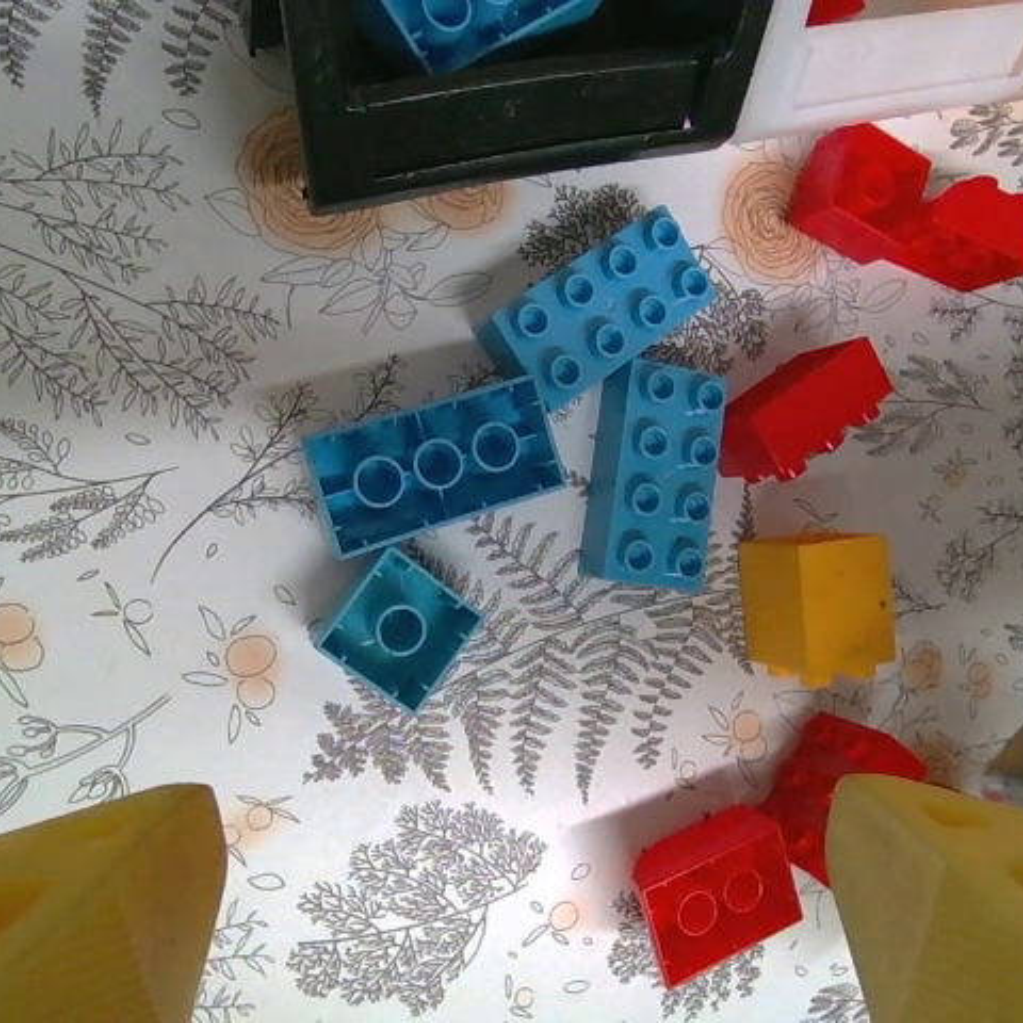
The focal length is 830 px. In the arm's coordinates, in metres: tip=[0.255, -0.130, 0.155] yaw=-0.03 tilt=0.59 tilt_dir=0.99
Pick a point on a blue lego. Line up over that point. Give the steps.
Blue lego: pixel (401, 629)
Spot straight below the gripper: (362, 669)
Offset right in the image ~ 0.010 m
Offset up in the image ~ 0.009 m
Image right, in the arm's axes = (cos(yaw), sin(yaw)) = (cos(-0.03), sin(-0.03)) = (1.000, -0.030)
Image up, in the arm's axes = (-sin(yaw), cos(yaw)) = (0.030, 1.000)
Move = offset right * image right + offset up * image up = 0.010 * (1.000, -0.030) + 0.009 * (0.030, 1.000) = (0.010, 0.009) m
Goal = tip + move = (0.255, -0.130) + (0.010, 0.009) = (0.265, -0.121) m
Length of the move = sqrt(0.010**2 + 0.009**2) = 0.013 m
Lined up before the move (within 0.02 m)? 0.013 < 0.02, so yes
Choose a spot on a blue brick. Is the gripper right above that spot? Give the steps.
Blue brick: pixel (595, 314)
Spot straight below the gripper: (362, 669)
Offset right in the image ~ 0.064 m
Offset up in the image ~ 0.095 m
Image right, in the arm's axes = (cos(yaw), sin(yaw)) = (cos(-0.03), sin(-0.03)) = (1.000, -0.030)
Image up, in the arm's axes = (-sin(yaw), cos(yaw)) = (0.030, 1.000)
Move = offset right * image right + offset up * image up = 0.064 * (1.000, -0.030) + 0.095 * (0.030, 1.000) = (0.067, 0.093) m
Goal = tip + move = (0.255, -0.130) + (0.067, 0.093) = (0.322, -0.037) m
Length of the move = sqrt(0.067**2 + 0.093**2) = 0.115 m
Lined up (within 0.02 m)? 0.115 >= 0.02, so no
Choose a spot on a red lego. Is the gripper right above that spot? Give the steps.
Red lego: pixel (719, 889)
Spot straight below the gripper: (362, 669)
Offset right in the image ~ 0.102 m
Offset up in the image ~ -0.070 m
Image right, in the arm's axes = (cos(yaw), sin(yaw)) = (cos(-0.03), sin(-0.03)) = (1.000, -0.030)
Image up, in the arm's axes = (-sin(yaw), cos(yaw)) = (0.030, 1.000)
Move = offset right * image right + offset up * image up = 0.102 * (1.000, -0.030) + (-0.070) * (0.030, 1.000) = (0.100, -0.073) m
Goal = tip + move = (0.255, -0.130) + (0.100, -0.073) = (0.355, -0.203) m
Length of the move = sqrt(0.100**2 + (-0.073)**2) = 0.124 m
Lined up (within 0.02 m)? 0.124 >= 0.02, so no
